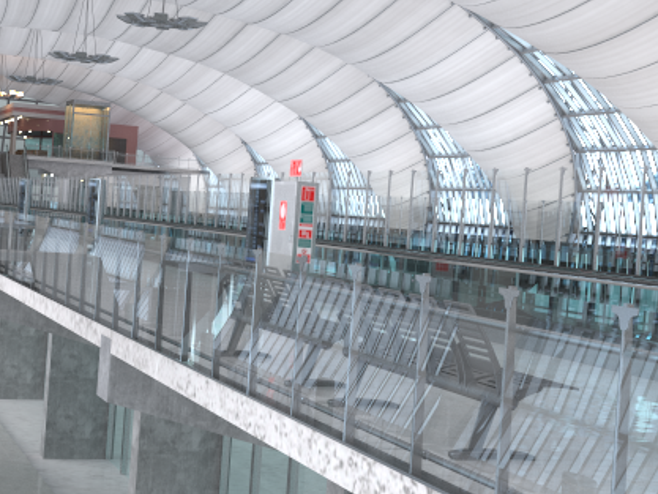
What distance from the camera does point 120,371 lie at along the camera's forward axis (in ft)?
48.5

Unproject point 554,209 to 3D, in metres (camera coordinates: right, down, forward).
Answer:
(2.99, -0.51, 18.63)

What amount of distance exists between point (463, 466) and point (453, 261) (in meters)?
11.1

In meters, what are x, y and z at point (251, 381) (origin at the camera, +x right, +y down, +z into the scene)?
(-0.56, 0.96, 10.06)

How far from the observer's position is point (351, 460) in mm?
8234

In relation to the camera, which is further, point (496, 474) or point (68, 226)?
point (68, 226)

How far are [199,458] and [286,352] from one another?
1658 centimetres

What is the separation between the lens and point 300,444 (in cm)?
906

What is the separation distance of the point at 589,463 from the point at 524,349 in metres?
0.72

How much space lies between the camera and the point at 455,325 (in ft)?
23.0

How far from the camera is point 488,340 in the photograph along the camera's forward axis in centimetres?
665

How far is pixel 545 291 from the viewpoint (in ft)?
51.4

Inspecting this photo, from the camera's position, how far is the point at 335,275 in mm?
8607

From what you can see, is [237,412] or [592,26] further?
[592,26]

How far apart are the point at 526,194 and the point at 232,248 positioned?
937cm

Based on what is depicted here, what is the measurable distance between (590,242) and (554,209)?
3.45ft

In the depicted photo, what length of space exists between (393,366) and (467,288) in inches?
38.4

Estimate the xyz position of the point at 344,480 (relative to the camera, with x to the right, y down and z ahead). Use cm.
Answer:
(9, 137, 831)

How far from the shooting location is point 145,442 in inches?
991

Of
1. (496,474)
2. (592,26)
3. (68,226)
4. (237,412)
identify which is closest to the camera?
(496,474)

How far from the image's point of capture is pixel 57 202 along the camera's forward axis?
55707 millimetres

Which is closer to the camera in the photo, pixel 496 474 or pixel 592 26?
pixel 496 474

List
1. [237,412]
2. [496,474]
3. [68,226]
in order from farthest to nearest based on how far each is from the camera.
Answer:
[68,226]
[237,412]
[496,474]
